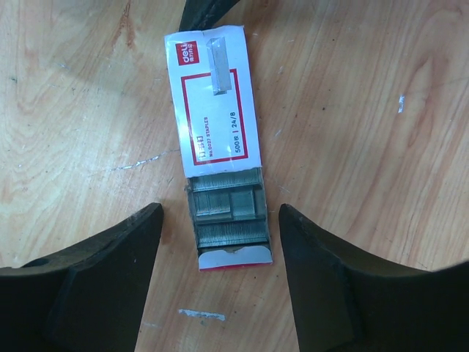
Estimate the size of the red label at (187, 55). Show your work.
True size ~ 1.0 cm
Endpoints: (185, 43), (189, 63)
Size in pixels = sqrt((189 - 185)**2 + (63 - 43)**2) = 20 px
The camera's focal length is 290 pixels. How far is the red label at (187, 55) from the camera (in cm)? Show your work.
Depth = focal length * true size / size in pixels = 290 * 1.0 / 20 = 14.5 cm
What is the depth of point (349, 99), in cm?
15.0
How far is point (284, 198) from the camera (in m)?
0.15
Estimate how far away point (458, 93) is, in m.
0.15
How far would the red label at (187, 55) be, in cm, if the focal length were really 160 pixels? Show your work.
Depth = focal length * true size / size in pixels = 160 * 1.0 / 20 = 8.0 cm
